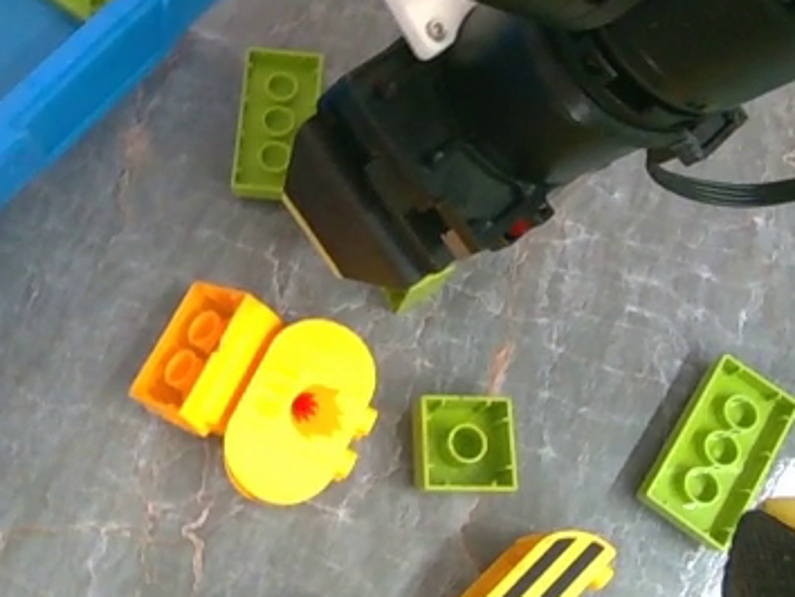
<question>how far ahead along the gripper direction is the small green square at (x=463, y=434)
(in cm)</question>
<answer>17.8</answer>
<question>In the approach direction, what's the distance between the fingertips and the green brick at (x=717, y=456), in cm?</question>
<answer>18.1</answer>
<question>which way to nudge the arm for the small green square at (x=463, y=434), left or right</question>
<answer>right</answer>
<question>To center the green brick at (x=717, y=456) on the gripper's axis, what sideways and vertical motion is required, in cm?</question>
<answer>right: 15.1, down: 14.7</answer>
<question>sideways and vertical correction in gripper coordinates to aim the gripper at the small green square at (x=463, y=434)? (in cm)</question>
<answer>right: 5.7, down: 13.5</answer>
